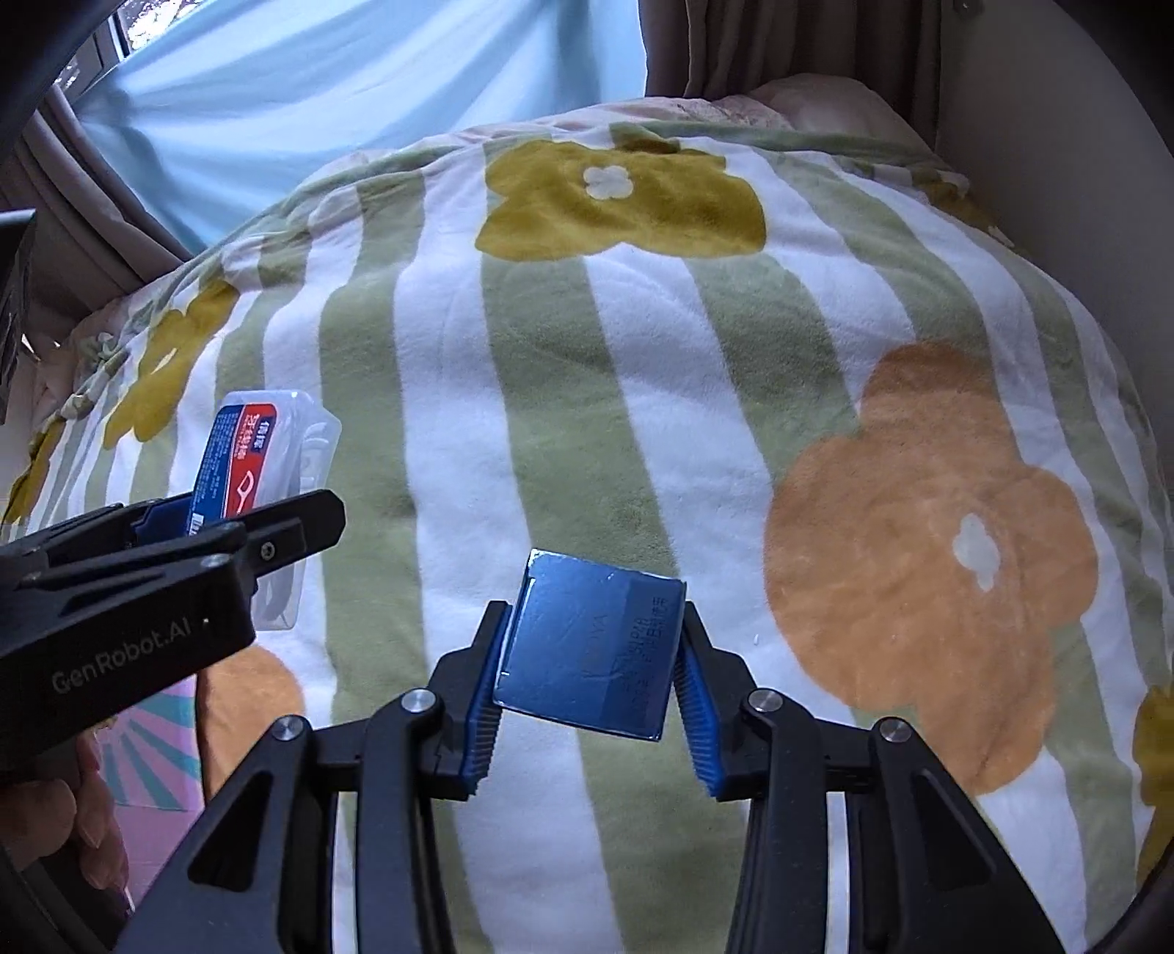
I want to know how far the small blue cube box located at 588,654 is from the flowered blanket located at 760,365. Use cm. 22.2 cm or so.
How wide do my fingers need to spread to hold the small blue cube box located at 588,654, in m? It's about 0.036 m across.
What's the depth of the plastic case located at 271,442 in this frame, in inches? 4.5 in or so.
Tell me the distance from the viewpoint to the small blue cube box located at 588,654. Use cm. Looks like 9.1 cm.
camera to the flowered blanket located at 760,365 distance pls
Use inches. The depth is 9.8 in.
